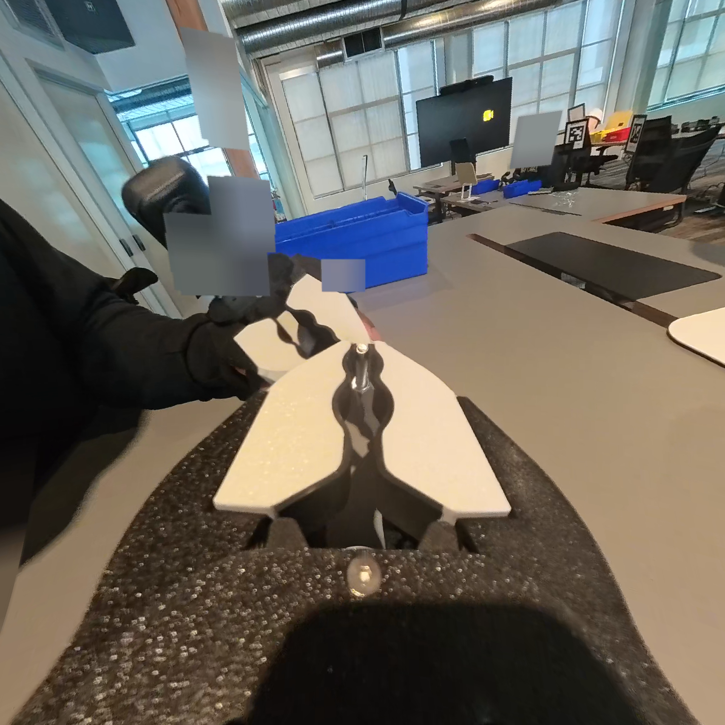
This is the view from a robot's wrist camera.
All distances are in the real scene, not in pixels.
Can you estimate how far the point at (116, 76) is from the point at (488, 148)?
4990 millimetres.
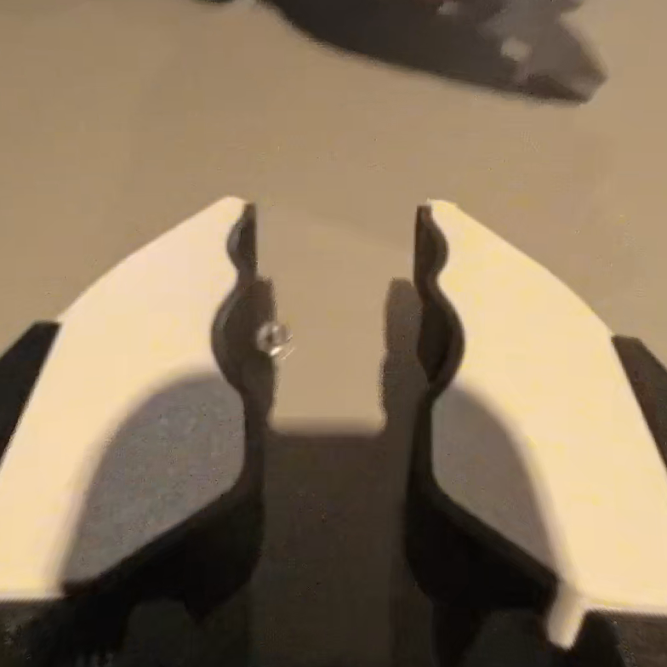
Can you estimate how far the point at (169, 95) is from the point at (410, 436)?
145 millimetres.
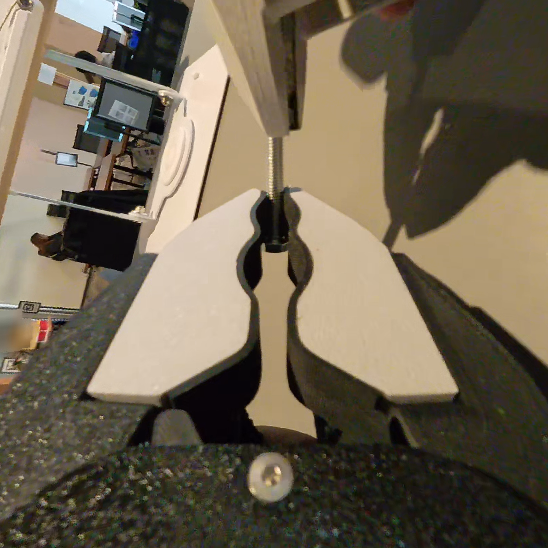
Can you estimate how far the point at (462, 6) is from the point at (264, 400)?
193 millimetres.
